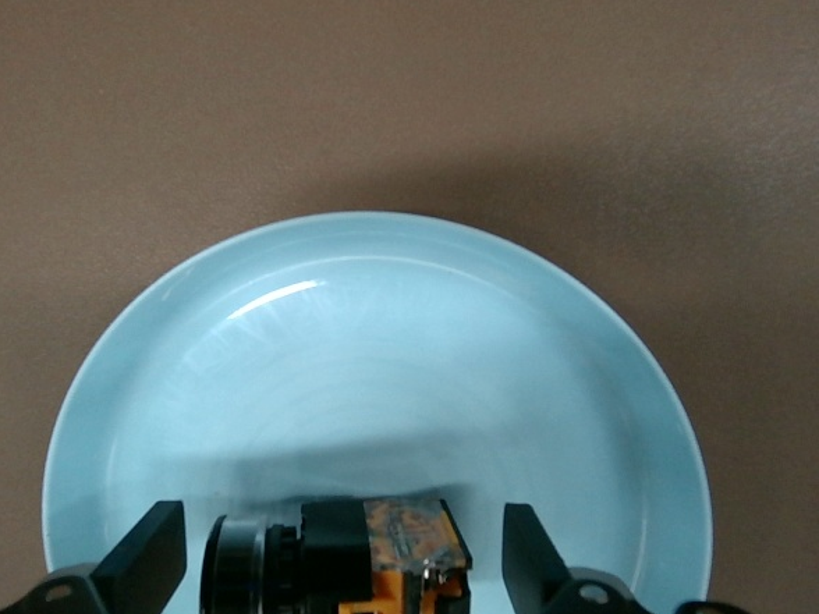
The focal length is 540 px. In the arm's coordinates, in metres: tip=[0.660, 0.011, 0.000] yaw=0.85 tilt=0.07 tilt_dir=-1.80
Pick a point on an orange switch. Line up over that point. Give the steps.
Orange switch: at (346, 574)
Where the gripper would land: (343, 533)
Error right in the image ~ 0.005 m
Error up in the image ~ 0.005 m (measured parallel to the ground, though from here the point appears below the landing spot)
Image right, in the arm's axes = (cos(yaw), sin(yaw)) = (cos(0.85), sin(0.85)) = (0.660, 0.751)
Image up, in the arm's axes = (-sin(yaw), cos(yaw)) = (-0.751, 0.660)
Move = error right * image right + error up * image up = 0.005 * (0.660, 0.751) + 0.005 * (-0.751, 0.660) = (0.000, 0.007) m
Target = tip + move = (0.660, 0.011) + (0.000, 0.007) = (0.660, 0.018) m
Length of the move = sqrt(0.000**2 + 0.007**2) = 0.007 m
Already lined up (within 0.02 m)? 0.007 < 0.02, so yes
